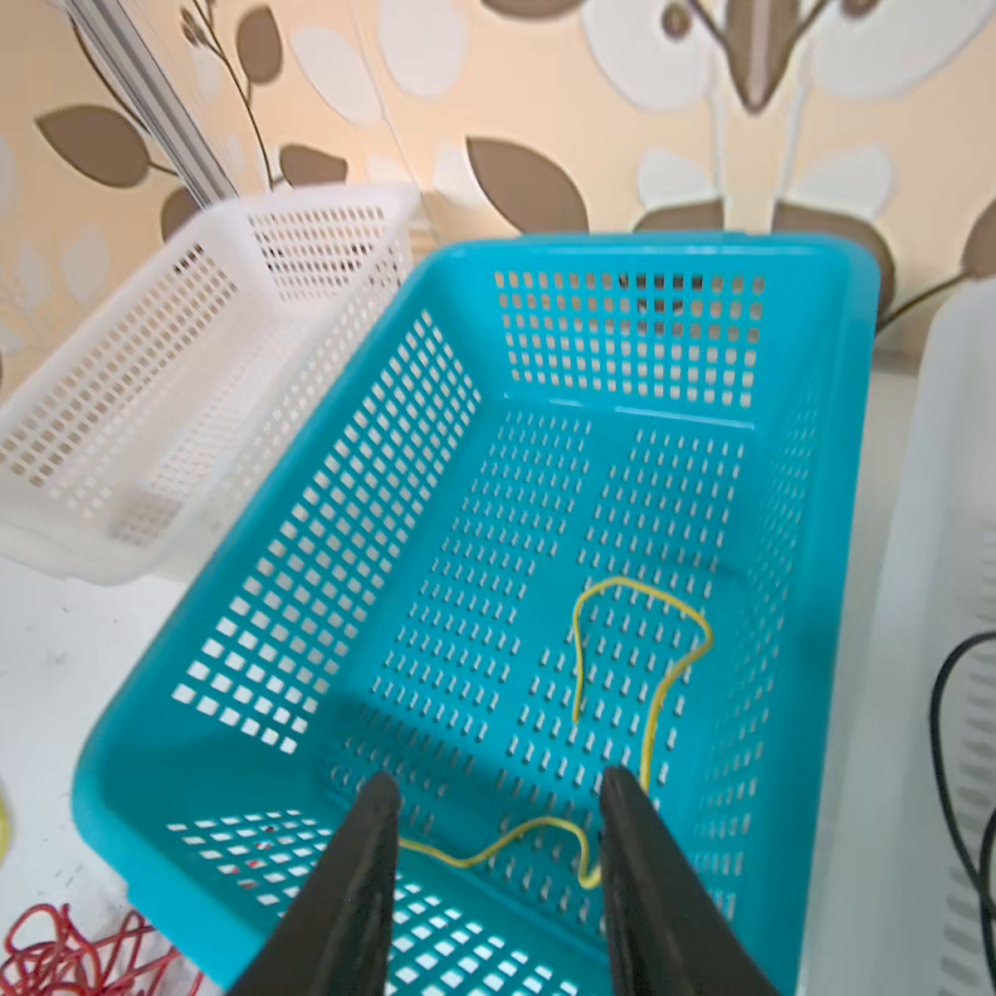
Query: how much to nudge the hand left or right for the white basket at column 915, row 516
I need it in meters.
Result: 0.142 meters right
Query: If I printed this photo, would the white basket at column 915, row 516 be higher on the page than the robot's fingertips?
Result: yes
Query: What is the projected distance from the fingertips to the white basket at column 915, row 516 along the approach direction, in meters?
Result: 0.100 meters
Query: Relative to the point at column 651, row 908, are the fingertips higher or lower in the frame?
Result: higher
